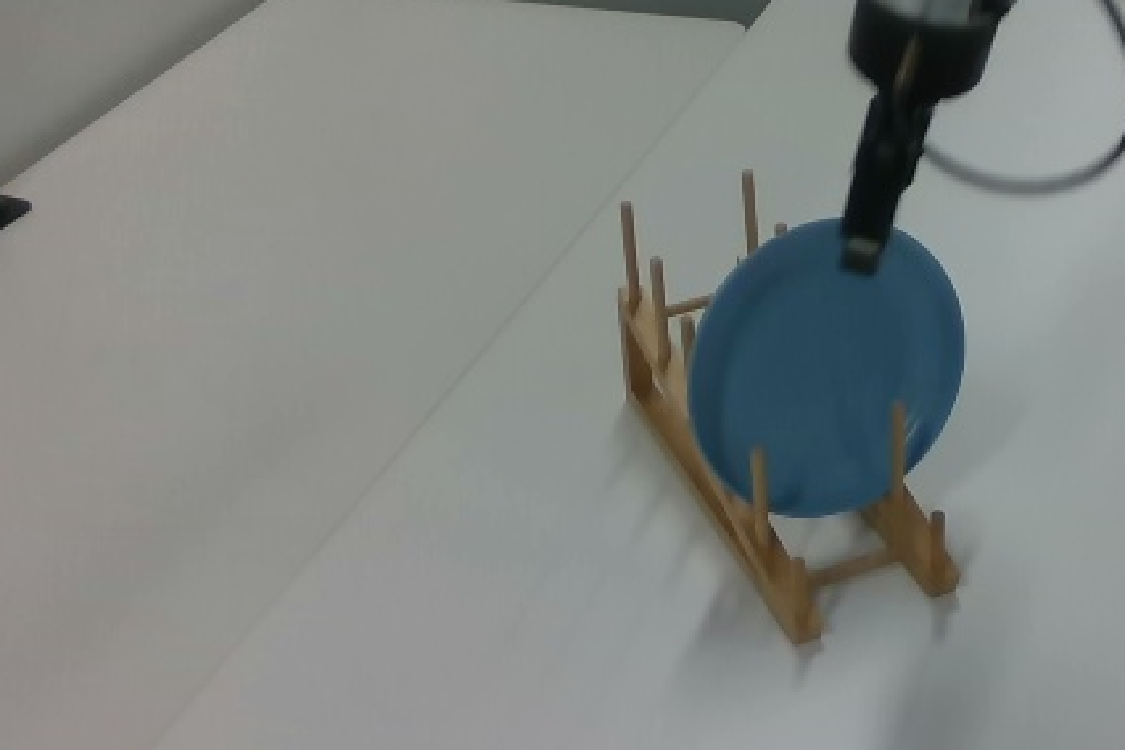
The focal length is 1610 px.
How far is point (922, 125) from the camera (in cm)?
86.4
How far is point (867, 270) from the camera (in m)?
0.900
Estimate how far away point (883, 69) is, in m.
0.826
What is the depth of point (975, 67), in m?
0.827
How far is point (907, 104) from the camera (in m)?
0.835
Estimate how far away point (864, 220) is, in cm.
86.2
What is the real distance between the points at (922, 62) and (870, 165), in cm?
5.8
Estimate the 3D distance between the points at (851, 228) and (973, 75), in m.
0.101
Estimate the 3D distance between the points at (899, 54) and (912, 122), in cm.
4.2
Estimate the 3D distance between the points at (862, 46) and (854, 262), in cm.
12.7
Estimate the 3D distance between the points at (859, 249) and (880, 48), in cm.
11.9
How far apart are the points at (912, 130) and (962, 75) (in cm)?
4.0
